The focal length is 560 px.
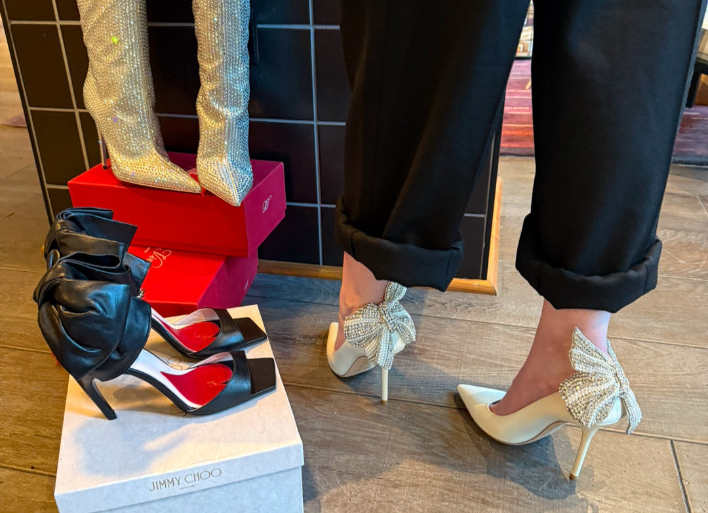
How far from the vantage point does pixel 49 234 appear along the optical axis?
53 centimetres

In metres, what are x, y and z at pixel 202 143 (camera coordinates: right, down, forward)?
(-0.22, -0.16, 0.80)

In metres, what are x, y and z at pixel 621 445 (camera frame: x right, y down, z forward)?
(0.32, 0.23, 0.68)

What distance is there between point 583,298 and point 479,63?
0.73ft

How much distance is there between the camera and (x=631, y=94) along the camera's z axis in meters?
0.44

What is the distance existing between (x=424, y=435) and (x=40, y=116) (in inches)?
35.0

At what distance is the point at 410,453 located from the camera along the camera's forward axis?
67 cm

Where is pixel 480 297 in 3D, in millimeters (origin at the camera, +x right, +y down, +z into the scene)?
(222, 72, 983)

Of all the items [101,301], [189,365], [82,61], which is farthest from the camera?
[82,61]

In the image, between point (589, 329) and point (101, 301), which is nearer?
point (101, 301)

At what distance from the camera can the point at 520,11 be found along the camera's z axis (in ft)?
1.46

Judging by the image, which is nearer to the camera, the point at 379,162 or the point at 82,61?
the point at 379,162

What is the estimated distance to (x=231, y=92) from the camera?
777 mm

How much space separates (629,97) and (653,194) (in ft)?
0.28

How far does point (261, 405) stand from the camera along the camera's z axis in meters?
0.57

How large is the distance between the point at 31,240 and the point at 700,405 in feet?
3.96

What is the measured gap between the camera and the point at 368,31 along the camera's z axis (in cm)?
49

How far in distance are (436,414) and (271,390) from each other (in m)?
0.25

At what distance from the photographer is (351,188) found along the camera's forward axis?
0.57 metres

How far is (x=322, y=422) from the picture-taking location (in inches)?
28.0

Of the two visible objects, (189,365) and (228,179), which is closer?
(189,365)

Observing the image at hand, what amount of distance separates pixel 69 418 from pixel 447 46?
494mm

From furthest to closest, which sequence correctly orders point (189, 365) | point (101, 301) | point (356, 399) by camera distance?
point (356, 399) > point (189, 365) > point (101, 301)
